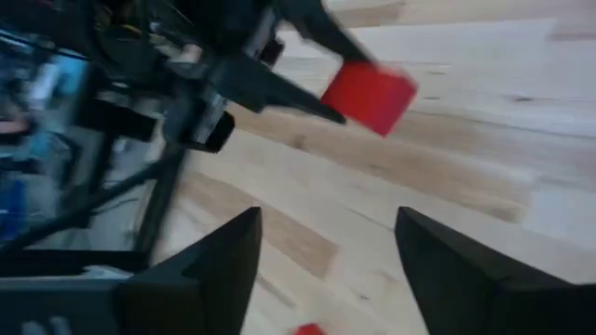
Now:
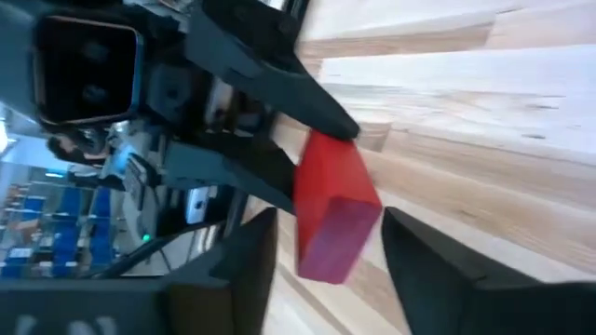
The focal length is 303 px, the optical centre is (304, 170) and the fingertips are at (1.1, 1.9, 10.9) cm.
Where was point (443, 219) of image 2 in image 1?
[357, 173]
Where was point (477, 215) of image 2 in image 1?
[385, 168]
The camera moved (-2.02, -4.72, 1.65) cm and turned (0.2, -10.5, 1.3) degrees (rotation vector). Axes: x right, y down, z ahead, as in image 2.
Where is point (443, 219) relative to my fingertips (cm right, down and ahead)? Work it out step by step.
Same point in image 1: (357, 173)
Lens distortion: small
Without the rotation = (357, 173) rotated by (-0.2, 10.5, -1.3) degrees = (417, 172)
Parallax in y = 172 - 219 = -47 px
Pixels from centre = 172 - 170 = 2 px
Depth = (focal length * move down - pixels from centre * move ahead) / parallax = (303 * (-4.72) - 2 * 1.65) / (-47) = (-1430.16 - 3.3) / (-47) = -1433.46 / (-47) = 30.5 cm
Right of the camera ≈ 14.1 cm
Down from the camera ≈ 4.9 cm
From the fingertips = (right, down, depth) - fingertips = (14.1, 4.9, 30.5) - (1.1, 1.9, 10.9) = (13.0, 3.0, 19.6) cm
Between the fingers? no
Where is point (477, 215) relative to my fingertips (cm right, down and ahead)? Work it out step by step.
Same point in image 1: (385, 168)
Lens distortion: small
Without the rotation = (385, 168) rotated by (-0.2, 10.5, -1.3) degrees = (448, 166)
Parallax in y = 166 - 215 = -49 px
Pixels from centre = 166 - 170 = -4 px
Depth = (focal length * move down - pixels from centre * move ahead) / parallax = (303 * (-4.72) - (-4) * 1.65) / (-49) = (-1430.16 - (-6.6)) / (-49) = -1423.56 / (-49) = 29.1 cm
Right of the camera ≈ 16.8 cm
Down from the camera ≈ 4.4 cm
From the fingertips = (right, down, depth) - fingertips = (16.8, 4.4, 29.1) - (1.1, 1.9, 10.9) = (15.7, 2.5, 18.2) cm
Between the fingers? no
